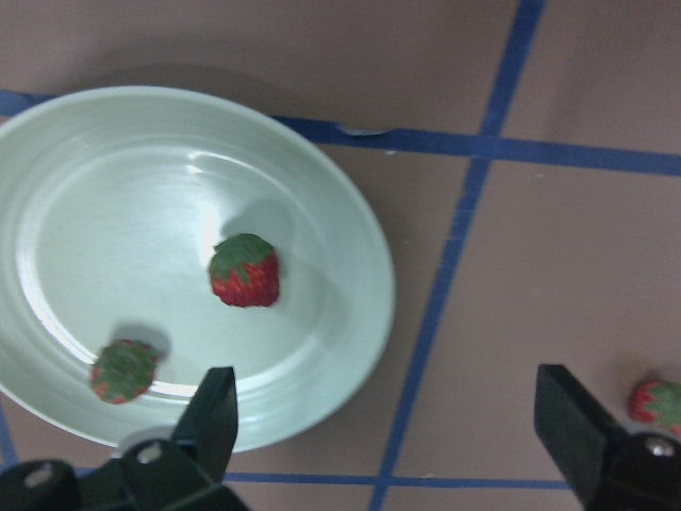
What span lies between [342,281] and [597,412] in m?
0.136

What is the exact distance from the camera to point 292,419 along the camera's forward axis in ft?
0.878

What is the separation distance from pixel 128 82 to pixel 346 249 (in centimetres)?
11.0

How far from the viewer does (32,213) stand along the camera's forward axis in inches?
8.19

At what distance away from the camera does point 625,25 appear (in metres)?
0.189

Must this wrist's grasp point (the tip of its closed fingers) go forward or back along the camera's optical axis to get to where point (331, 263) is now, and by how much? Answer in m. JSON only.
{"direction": "forward", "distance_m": 0.070}

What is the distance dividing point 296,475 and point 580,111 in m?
0.271

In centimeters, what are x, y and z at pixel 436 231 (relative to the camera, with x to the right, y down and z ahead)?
(4.1, -1.0, 23.3)

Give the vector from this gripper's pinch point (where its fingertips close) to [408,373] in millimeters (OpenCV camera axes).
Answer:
(22, 29, 122)

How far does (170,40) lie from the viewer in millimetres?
184

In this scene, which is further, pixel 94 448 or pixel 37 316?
pixel 94 448

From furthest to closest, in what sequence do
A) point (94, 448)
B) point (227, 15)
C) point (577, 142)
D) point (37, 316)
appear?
point (94, 448) > point (37, 316) > point (577, 142) > point (227, 15)

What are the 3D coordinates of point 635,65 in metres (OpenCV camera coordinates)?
(0.114, -0.075, 0.197)

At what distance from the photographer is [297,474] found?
1.068ft

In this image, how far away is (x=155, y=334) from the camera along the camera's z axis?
25.0cm

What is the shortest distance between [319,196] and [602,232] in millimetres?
138

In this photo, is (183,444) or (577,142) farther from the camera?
(577,142)

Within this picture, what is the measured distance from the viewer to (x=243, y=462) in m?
0.317

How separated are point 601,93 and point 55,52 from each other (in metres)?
0.213

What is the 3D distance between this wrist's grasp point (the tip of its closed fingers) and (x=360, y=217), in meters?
0.070

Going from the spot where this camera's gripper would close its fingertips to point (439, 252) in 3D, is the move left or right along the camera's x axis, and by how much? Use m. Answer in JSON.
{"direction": "right", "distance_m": 0.032}

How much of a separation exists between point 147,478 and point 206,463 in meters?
0.025

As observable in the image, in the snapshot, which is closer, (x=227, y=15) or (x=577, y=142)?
(x=227, y=15)

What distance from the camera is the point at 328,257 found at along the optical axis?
0.747ft

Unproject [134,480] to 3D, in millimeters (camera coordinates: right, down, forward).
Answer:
(-39, 41, 91)

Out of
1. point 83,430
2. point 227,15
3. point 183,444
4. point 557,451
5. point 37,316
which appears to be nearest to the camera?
point 183,444

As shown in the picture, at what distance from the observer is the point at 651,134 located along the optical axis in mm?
213
